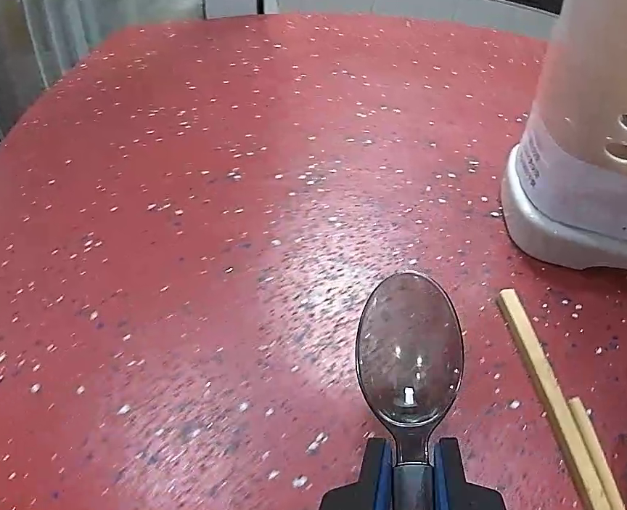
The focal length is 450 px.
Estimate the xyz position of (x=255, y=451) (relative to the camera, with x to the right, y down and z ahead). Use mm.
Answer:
(-22, 65, 142)

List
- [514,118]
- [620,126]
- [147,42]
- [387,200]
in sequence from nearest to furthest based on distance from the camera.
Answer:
[620,126] → [387,200] → [514,118] → [147,42]

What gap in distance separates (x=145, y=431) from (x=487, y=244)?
0.553 feet

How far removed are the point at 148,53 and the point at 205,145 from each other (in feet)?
0.724

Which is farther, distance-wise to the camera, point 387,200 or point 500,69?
point 500,69

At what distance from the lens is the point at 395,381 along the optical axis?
0.122m

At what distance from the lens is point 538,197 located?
0.587 ft

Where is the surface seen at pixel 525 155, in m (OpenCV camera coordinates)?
(0.095, -0.050, 0.189)

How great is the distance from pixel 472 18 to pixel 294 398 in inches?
73.73

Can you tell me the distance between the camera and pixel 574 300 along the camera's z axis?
6.88 inches

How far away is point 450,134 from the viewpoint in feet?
0.868

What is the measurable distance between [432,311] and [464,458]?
2.09 inches

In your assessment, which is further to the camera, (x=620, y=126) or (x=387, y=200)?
(x=387, y=200)

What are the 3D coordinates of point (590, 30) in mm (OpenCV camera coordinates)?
(88, -84, 120)

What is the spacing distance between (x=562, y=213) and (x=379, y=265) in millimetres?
84

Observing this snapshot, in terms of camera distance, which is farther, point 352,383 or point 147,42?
point 147,42

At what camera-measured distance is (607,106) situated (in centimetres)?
13.0

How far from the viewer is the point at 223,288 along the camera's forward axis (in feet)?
0.628

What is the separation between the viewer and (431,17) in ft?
5.413

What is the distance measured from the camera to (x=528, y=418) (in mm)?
141

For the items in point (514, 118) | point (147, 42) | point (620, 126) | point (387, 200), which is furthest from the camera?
point (147, 42)

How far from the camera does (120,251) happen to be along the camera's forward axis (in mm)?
213

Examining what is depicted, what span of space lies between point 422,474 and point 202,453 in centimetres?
8.0
